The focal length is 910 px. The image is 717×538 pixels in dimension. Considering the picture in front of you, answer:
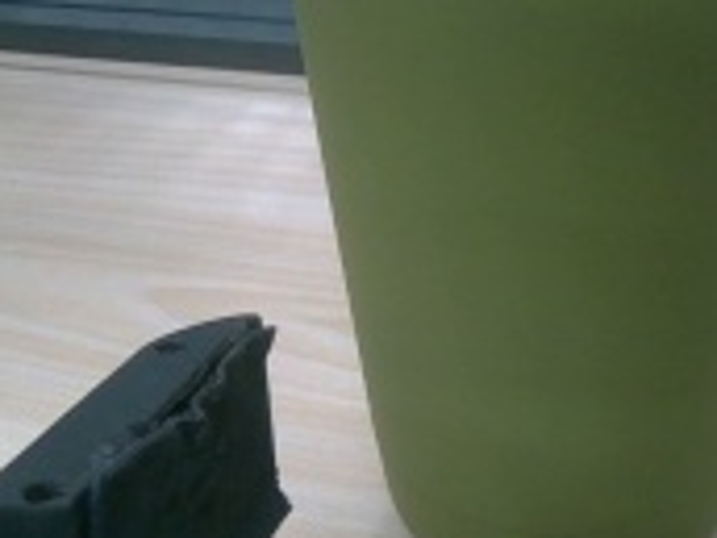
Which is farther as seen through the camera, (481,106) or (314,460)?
(314,460)

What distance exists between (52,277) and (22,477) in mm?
213

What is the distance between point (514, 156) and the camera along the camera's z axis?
10.7 cm

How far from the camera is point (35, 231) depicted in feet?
0.973

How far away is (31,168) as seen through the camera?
1.097 feet

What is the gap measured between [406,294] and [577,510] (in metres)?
0.046

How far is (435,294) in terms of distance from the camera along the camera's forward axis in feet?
0.411

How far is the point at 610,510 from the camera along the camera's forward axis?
0.140m

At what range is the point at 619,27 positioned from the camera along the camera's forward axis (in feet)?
0.316

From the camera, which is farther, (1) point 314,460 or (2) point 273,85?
(2) point 273,85

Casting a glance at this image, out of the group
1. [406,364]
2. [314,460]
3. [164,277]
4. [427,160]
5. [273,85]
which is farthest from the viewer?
[273,85]

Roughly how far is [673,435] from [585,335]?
2.7cm

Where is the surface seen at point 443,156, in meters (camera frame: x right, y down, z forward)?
(0.011, -0.014, 0.111)

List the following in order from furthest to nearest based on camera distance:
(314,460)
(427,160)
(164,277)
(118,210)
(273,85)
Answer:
(273,85)
(118,210)
(164,277)
(314,460)
(427,160)

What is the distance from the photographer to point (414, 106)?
110 mm

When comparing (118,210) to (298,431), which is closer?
(298,431)

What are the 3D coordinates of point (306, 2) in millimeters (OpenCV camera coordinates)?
(-6, -33, 117)

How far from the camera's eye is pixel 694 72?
0.100 metres

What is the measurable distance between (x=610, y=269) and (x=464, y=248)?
0.019 metres

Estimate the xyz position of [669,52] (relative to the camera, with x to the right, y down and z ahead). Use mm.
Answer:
(35, -24, 98)

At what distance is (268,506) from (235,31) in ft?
1.046

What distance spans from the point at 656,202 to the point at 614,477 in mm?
49

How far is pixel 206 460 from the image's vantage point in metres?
0.083
